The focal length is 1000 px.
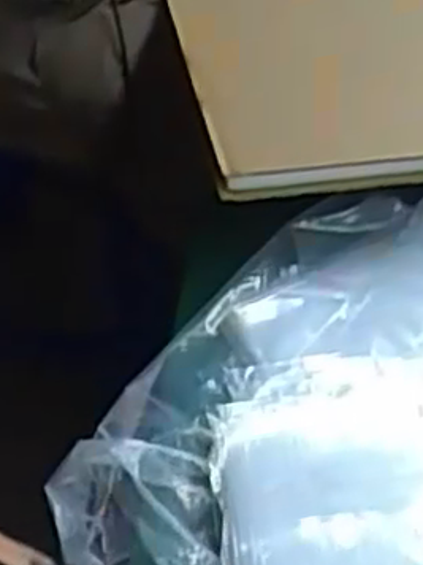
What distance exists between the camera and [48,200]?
52.85 inches

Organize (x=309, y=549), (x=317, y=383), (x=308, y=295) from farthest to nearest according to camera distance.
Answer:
(x=308, y=295) > (x=317, y=383) > (x=309, y=549)

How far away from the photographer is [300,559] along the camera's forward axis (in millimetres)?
321

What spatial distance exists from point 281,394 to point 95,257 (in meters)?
1.016

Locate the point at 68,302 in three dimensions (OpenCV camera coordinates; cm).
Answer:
(-19.6, 2.8, 139.6)

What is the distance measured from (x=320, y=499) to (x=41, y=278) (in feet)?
3.575

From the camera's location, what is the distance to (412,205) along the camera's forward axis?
0.458 m

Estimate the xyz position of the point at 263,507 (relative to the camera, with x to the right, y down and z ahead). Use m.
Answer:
(0.018, 0.076, 0.334)

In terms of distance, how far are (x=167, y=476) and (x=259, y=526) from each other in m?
0.043

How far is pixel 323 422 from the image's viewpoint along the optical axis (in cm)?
35.8

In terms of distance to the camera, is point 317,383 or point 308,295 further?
point 308,295

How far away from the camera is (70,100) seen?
90.6 centimetres

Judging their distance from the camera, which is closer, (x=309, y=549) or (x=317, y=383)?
(x=309, y=549)

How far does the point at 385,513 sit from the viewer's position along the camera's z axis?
1.095ft

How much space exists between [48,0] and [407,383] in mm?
651

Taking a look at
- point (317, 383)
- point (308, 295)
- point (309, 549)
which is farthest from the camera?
point (308, 295)

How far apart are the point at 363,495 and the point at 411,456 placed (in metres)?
0.026

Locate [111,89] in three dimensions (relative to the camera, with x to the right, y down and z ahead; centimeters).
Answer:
(-8.5, -16.5, 88.0)

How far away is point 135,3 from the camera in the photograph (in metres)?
0.949

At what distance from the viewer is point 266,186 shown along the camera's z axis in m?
0.412

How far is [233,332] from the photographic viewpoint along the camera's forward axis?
407 mm

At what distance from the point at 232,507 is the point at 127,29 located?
71.3 centimetres
